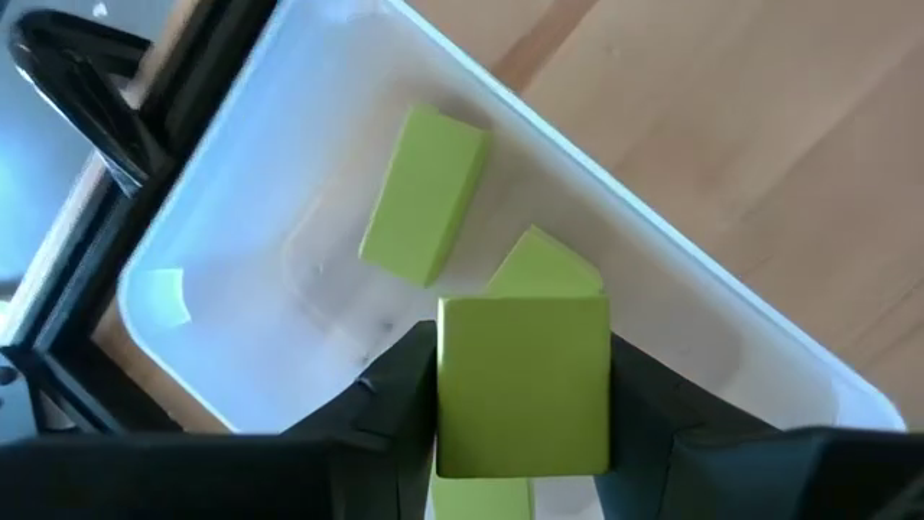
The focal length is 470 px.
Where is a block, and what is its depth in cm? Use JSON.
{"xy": [441, 150], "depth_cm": 16.7}
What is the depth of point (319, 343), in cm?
20.4
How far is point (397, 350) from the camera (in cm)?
8.7
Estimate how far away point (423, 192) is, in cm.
16.9
